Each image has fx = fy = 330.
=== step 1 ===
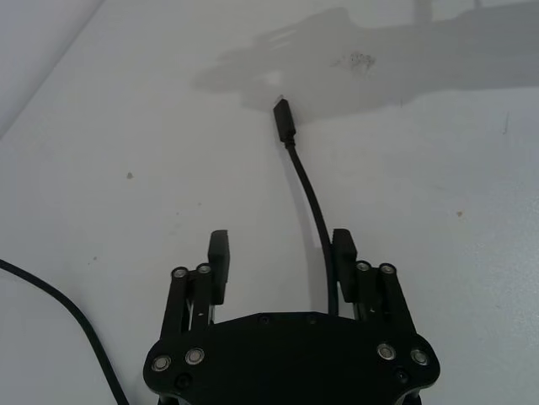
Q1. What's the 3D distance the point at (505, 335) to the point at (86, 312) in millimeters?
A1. 240 mm

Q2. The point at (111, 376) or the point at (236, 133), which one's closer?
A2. The point at (111, 376)

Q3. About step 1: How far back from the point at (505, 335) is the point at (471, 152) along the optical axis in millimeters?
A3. 36 mm

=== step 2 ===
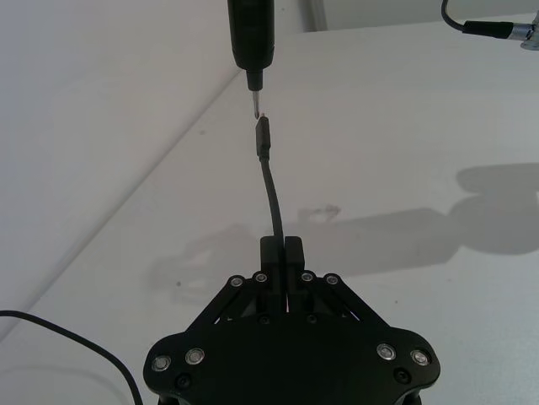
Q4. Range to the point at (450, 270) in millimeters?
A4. 289 mm

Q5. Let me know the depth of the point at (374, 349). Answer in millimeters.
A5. 103 mm

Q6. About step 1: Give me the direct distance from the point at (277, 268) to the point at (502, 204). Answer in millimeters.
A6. 123 mm

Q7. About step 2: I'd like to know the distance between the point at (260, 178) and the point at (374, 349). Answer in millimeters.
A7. 351 mm

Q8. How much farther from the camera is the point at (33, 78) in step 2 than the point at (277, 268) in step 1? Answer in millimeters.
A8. 190 mm

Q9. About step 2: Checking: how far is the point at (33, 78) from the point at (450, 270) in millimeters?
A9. 491 mm

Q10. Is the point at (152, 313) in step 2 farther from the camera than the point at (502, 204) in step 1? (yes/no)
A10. Yes

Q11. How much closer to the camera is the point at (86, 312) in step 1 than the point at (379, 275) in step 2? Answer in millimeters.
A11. 85 mm

